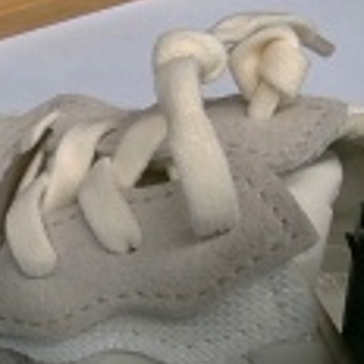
camera range gap the surface at [33, 20] over the surface at [233, 327] = 4.6 in.
depth at the surface at [202, 205] = 3.6 in.
nearer the camera, the surface at [165, 67] or the surface at [318, 4] = The surface at [165, 67].
estimated depth of the sneaker seen at [142, 252] = 3.7 in.
the surface at [268, 340] z-depth = 3.7 in.
the surface at [39, 130] depth value = 4.3 in.
